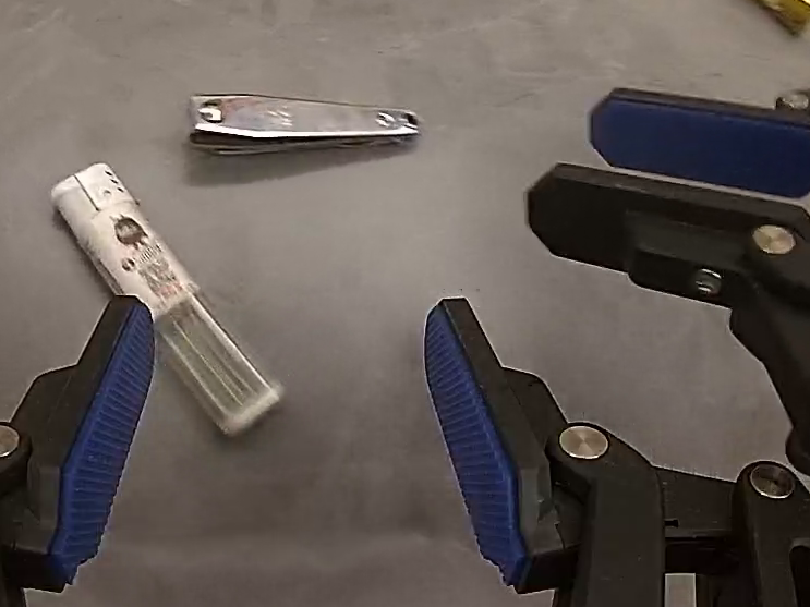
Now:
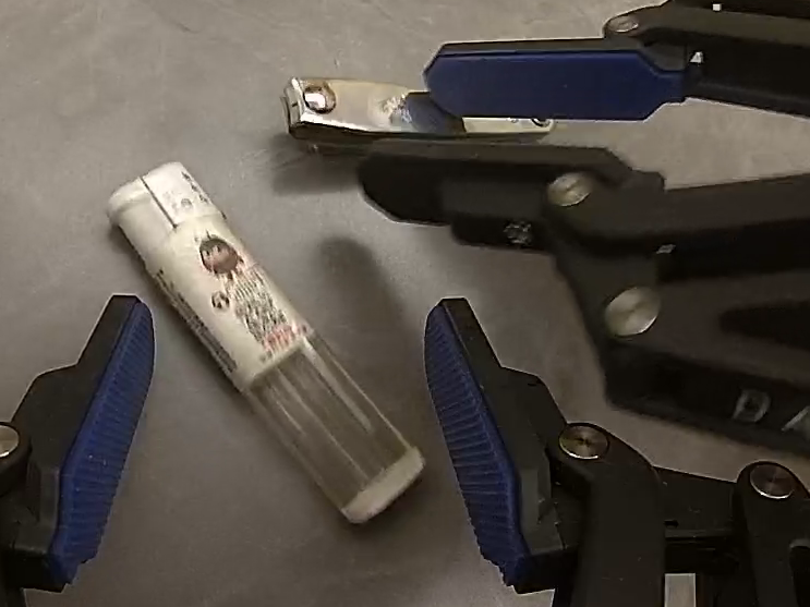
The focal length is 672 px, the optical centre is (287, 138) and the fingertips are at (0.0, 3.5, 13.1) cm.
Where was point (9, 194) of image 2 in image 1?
out of view
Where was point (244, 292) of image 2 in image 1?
[146, 258]
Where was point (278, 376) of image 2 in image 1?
[169, 325]
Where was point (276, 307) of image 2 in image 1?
[170, 269]
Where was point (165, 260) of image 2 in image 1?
[90, 235]
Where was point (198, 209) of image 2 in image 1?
[116, 197]
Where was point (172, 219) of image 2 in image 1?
[96, 204]
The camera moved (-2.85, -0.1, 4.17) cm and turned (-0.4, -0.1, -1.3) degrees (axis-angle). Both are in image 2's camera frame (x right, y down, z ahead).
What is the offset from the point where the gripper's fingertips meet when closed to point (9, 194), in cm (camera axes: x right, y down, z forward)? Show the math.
In image 1: out of view, so can't triangulate
Estimated depth: about 13.9 cm
Right of the camera: about -6.2 cm
Down from the camera: about 1.2 cm
From the fingertips = (right, down, depth) - fingertips = (-6.2, 1.2, 13.9) - (0.0, 3.5, 13.1) = (-6.2, -2.3, 0.8) cm
Between the fingers? no
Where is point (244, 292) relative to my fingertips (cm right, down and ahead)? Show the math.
In image 1: (146, 258)
Lens distortion: small
Corrected for the turn = (146, 258) rotated by (0.4, 0.1, 1.3) degrees = (145, 250)
Parallax in x = 145 - 244 = -99 px
Pixels from centre = 145 - 287 = -142 px
Depth = (focal length * move right - pixels from centre * move ahead) / parallax = (672 * (-2.85) - (-142) * 4.17) / (-99) = (-1915.2 - (-592.14)) / (-99) = -1323.06 / (-99) = 13.4 cm
Right of the camera = (x - centre x) * depth / focal length = (244 - 287) * 13.4 / 672 = -0.9 cm
Down from the camera = (y - centre y) * depth / focal length = (292 - 138) * 13.4 / 672 = 3.1 cm
From the fingertips = (right, down, depth) - fingertips = (-0.9, 3.1, 13.4) - (0.0, 3.5, 13.1) = (-0.9, -0.4, 0.3) cm
Between the fingers? yes
